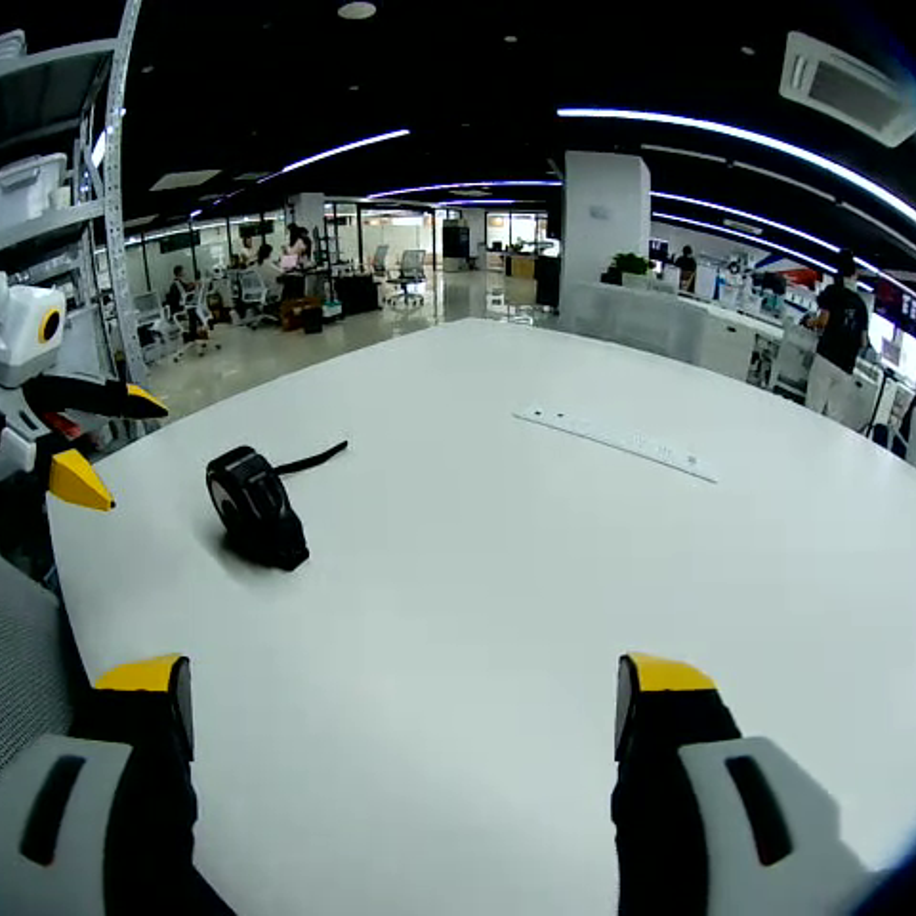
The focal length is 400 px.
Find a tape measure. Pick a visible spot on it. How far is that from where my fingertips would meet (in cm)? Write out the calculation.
Where the fingertips would meet: pixel (419, 656), depth ~ 12.5 cm
Tape measure: pixel (258, 504), depth ~ 29.8 cm
Ahead = object depth - fingertip depth = 29.8 - 12.5 = 17.3 cm
Right of the fingertips ~ -12.0 cm
Down from the fingertips ~ -3.7 cm
Total distance = sqrt(ahead**2 + right**2 + down**2) = sqrt(17.3**2 + (-12.0)**2 + (-3.7)**2) = 21.4 cm
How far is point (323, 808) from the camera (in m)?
0.156
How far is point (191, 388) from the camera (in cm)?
305.9
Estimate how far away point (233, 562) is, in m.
0.324
